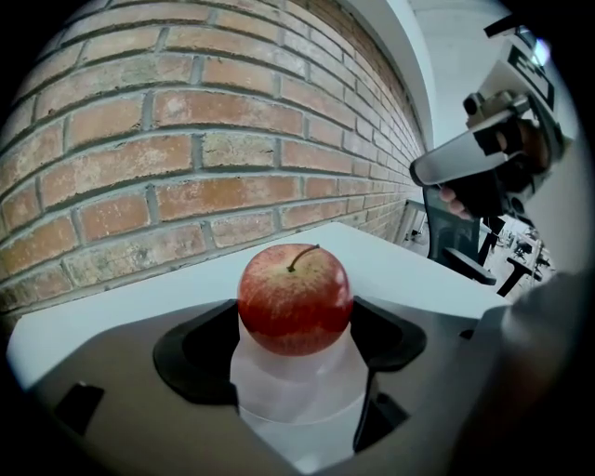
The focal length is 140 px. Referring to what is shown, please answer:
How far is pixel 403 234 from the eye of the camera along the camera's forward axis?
1162 mm

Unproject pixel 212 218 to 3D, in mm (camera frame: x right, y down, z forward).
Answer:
(-117, -25, 178)

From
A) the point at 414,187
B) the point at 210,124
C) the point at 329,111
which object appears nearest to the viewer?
the point at 210,124

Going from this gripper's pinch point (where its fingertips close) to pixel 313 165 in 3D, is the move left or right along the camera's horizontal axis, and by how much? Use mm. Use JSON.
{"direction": "right", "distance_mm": 26}

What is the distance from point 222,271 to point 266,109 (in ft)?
0.80

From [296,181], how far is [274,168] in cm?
5.1

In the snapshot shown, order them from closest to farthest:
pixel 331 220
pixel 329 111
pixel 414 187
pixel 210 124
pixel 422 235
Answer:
pixel 210 124 < pixel 329 111 < pixel 331 220 < pixel 414 187 < pixel 422 235

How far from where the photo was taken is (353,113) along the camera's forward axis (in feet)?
0.91

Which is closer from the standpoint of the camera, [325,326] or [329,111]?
[325,326]

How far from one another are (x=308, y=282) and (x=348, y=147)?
36.3 cm

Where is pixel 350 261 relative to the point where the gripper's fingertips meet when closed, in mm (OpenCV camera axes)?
(79, -11, 108)

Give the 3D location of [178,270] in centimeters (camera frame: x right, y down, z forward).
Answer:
(-16.8, 4.9, 16.3)

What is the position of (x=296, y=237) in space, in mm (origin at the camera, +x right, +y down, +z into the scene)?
(-1, 3, 283)

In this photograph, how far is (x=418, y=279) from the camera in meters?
0.17

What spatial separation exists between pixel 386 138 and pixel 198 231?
0.68m

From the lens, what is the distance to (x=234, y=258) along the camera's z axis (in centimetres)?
20.4

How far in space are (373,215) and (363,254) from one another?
0.41 meters

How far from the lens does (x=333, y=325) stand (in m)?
0.08

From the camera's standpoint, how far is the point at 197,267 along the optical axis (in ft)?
0.57

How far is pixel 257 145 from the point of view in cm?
18.1

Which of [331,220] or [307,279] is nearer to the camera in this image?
[307,279]

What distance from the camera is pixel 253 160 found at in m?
0.19

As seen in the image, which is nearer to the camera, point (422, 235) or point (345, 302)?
point (345, 302)

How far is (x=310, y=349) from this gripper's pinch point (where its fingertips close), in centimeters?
4.0

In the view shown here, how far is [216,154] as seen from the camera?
152mm

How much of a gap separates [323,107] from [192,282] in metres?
0.37

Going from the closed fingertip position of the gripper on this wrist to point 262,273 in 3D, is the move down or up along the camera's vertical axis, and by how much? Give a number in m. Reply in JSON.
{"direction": "up", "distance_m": 0.030}
